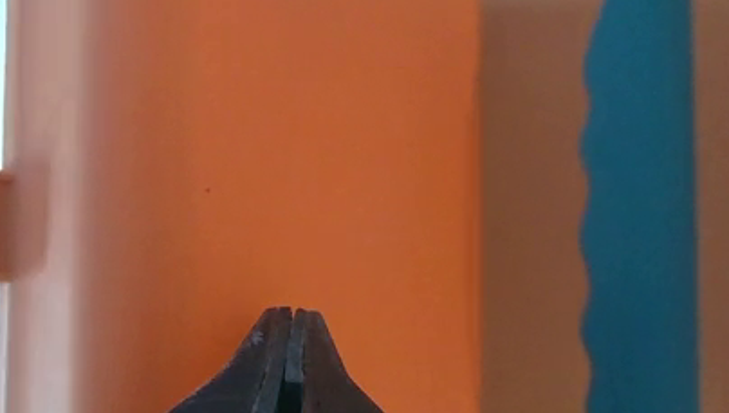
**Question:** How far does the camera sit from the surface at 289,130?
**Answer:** 0.173 m

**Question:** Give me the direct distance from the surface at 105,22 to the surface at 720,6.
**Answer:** 0.220 m

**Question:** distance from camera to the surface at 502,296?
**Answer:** 0.267 m

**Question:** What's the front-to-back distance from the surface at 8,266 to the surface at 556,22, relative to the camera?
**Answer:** 0.126 m

